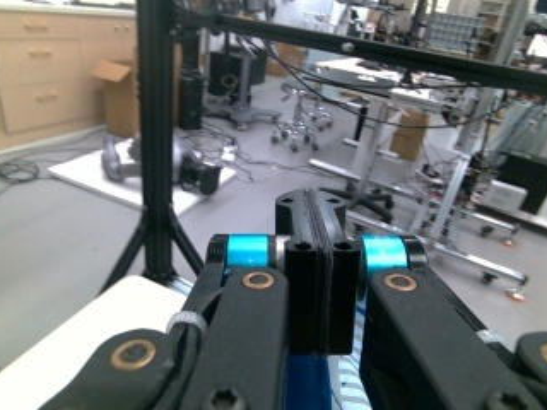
Between the point at 209,279 and the point at 438,253, the one closer to the camera is the point at 209,279.
For the point at 58,166 versus the point at 101,262, the deeper object is the point at 58,166.
The point at 440,103 and the point at 7,378 differ in depth, and the closer of them is the point at 7,378.
